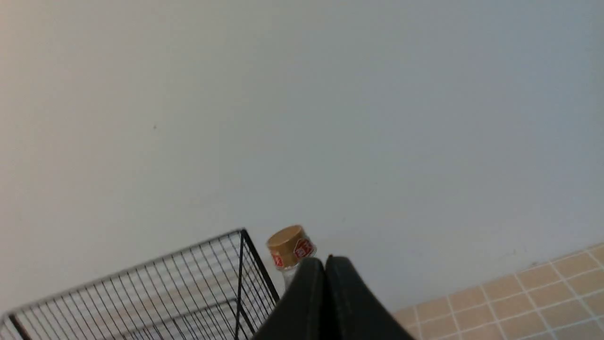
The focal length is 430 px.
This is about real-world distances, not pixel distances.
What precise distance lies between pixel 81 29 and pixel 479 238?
0.587 meters

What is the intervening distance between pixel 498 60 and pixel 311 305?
0.506 m

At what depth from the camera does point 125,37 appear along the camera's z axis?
0.543 meters

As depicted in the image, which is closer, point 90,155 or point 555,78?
point 555,78

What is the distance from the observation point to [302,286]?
0.313ft

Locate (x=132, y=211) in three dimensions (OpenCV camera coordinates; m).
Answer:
(-0.258, 0.048, 0.621)

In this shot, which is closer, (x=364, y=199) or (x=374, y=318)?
(x=374, y=318)

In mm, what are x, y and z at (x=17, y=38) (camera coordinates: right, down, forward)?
(-382, -181, 556)

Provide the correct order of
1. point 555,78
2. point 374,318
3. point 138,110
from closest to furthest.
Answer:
1. point 374,318
2. point 555,78
3. point 138,110

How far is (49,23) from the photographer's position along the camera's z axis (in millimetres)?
547

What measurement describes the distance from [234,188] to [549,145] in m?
0.412

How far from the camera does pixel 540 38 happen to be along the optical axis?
49.9cm

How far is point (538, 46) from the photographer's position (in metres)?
0.502

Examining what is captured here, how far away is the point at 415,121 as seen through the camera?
0.543 metres

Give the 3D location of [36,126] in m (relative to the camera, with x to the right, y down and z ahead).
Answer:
(-0.378, -0.070, 0.592)

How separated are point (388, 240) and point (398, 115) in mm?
176

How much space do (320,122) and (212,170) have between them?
164 mm

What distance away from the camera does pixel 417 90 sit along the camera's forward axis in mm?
530

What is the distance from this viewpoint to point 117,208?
62.1 cm

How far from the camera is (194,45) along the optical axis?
1.765 feet

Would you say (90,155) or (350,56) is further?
(90,155)

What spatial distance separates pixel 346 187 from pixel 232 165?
0.518 ft

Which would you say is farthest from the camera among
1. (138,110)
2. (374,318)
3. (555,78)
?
(138,110)
